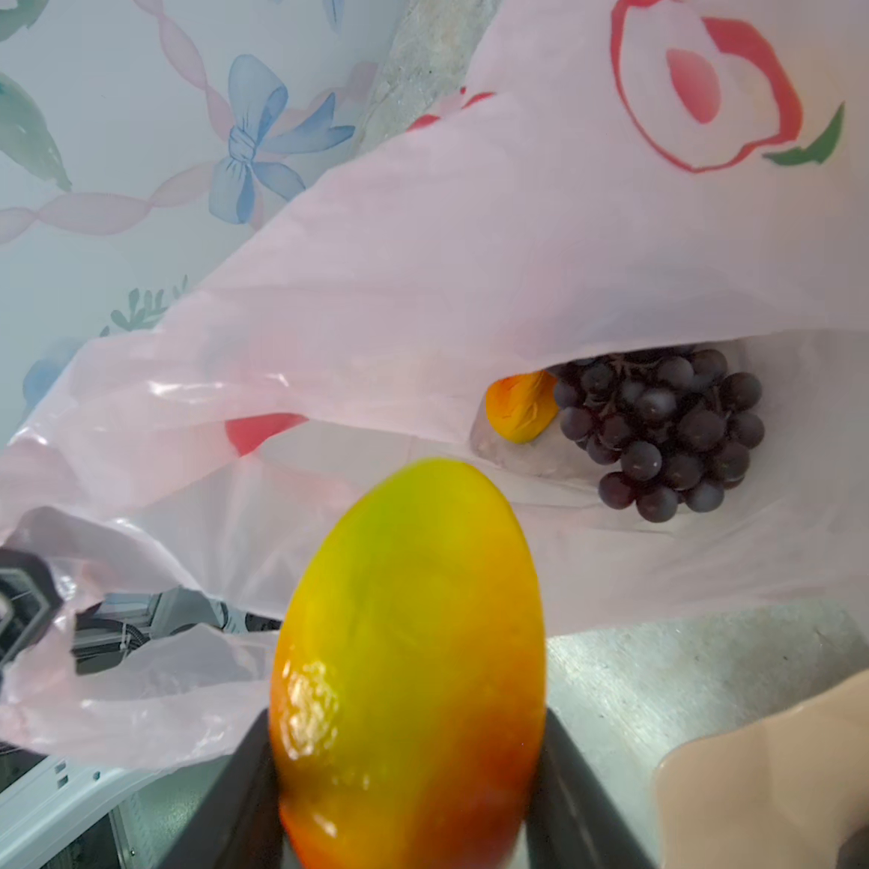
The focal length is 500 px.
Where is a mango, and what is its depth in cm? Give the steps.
Pixel: (408, 676)
Endpoints: (272, 679), (544, 679)
Apparent size = 544 - 272 = 272 px
True size ~ 4.1 cm
Depth = focal length * true size / apparent size = 500 * 4.1 / 272 = 7.5 cm
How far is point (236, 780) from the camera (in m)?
0.071
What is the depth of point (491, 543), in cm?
7.8
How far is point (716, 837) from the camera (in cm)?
22.6
